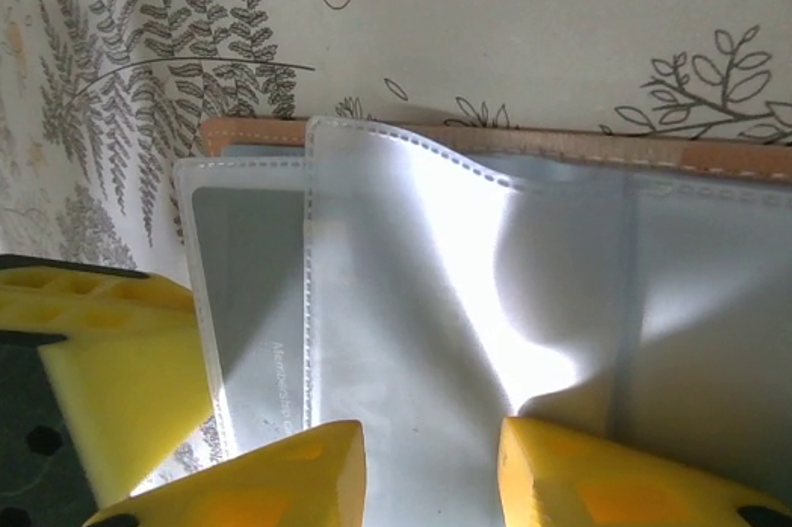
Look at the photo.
(1) Going 50 millimetres along the direction the fingers point: short of the grey card still?
Solution: no
(2) How do I reposition the tool tip sideways and up or down so it's aimed at the grey card? Answer in a sentence.
Solution: I'd say 35 millimetres left and 11 millimetres up.
